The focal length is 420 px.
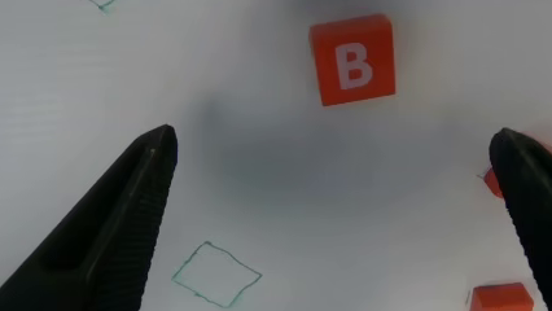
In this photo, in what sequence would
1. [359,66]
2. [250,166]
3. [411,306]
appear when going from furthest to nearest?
1. [411,306]
2. [250,166]
3. [359,66]

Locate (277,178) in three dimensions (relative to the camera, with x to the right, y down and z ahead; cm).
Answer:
(0.1, 1.1, 20.3)

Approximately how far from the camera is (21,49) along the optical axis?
0.17 metres

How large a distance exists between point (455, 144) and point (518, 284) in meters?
0.12

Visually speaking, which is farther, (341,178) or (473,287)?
(473,287)

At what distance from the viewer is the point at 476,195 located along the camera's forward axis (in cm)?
21.0

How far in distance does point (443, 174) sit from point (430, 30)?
73mm

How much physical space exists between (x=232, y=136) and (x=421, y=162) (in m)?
0.09

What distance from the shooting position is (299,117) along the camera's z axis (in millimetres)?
186

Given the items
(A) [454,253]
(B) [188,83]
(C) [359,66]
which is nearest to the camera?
(C) [359,66]

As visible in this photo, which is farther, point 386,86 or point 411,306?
point 411,306

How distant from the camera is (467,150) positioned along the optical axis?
19.6cm

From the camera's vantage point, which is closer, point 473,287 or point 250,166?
point 250,166

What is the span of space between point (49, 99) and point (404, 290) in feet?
0.70

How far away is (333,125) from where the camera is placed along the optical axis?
18.9 cm

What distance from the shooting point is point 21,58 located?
0.564 feet

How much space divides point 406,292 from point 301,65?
0.16 metres

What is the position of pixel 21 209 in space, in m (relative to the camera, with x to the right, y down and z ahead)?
(-0.124, 0.026, 0.211)

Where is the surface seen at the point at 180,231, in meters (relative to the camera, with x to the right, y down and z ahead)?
(-0.049, 0.039, 0.219)

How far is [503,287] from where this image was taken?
24.4cm

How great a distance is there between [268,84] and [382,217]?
3.70 inches

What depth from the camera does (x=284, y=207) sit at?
21.3 centimetres

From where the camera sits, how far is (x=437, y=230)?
0.22 metres
